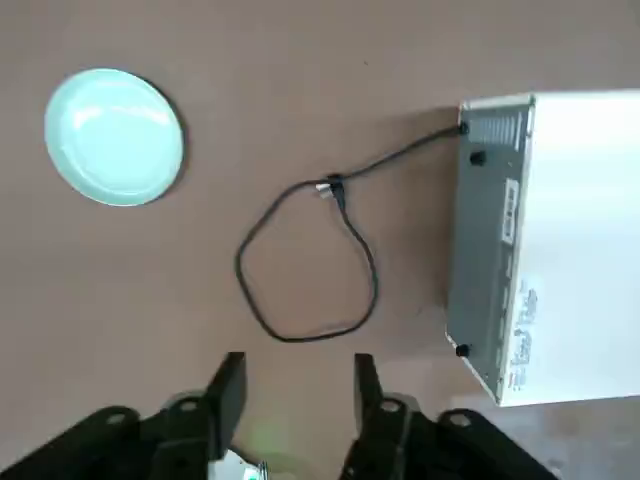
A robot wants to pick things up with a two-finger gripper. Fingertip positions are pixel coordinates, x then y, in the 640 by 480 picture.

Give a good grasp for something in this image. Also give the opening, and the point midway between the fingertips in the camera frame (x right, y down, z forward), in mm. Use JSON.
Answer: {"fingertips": [[326, 199], [349, 195]], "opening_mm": 36, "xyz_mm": [25, -73, 588]}

